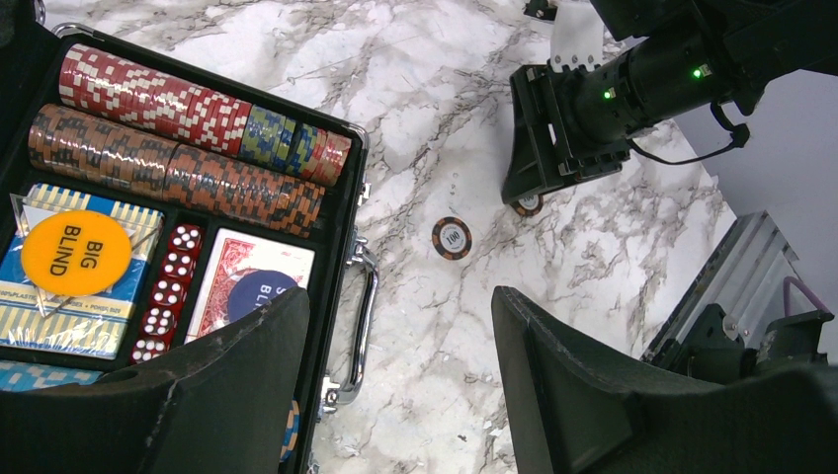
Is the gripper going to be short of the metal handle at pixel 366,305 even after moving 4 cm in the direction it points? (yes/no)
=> Yes.
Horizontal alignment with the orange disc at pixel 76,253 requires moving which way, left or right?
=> Left.
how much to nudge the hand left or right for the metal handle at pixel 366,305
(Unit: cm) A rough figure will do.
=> 4 cm to the left.
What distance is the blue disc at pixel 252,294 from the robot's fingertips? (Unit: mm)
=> ~161 mm.
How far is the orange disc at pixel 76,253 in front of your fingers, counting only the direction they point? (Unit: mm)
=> ~66 mm.
